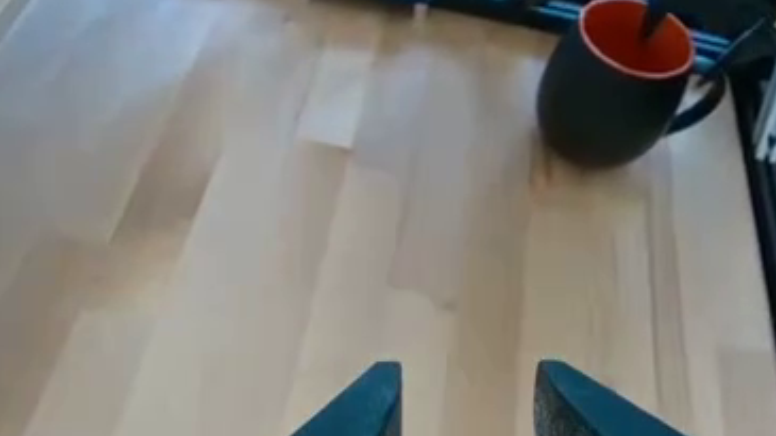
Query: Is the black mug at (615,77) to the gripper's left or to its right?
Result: Right.
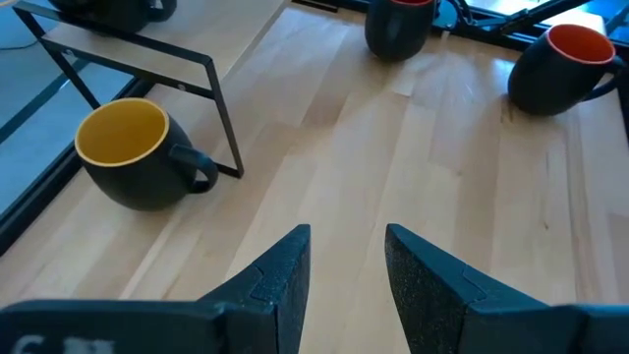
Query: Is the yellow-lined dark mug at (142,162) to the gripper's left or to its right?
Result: Left.
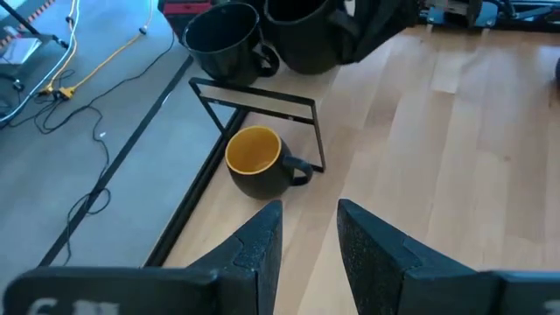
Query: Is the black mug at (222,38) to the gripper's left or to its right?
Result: Left.
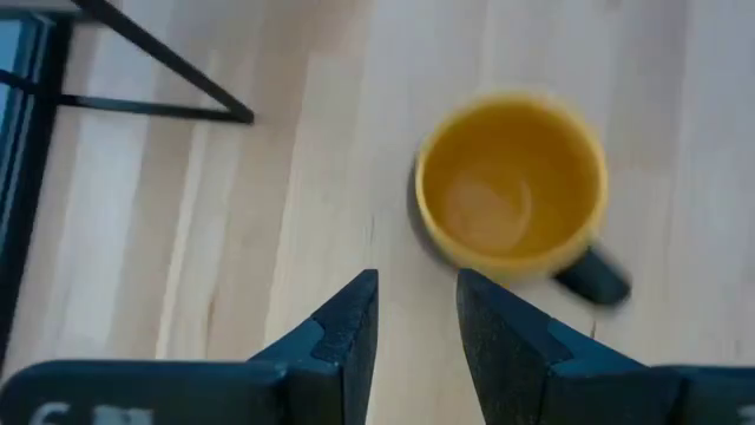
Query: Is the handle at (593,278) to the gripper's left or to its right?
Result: Right.
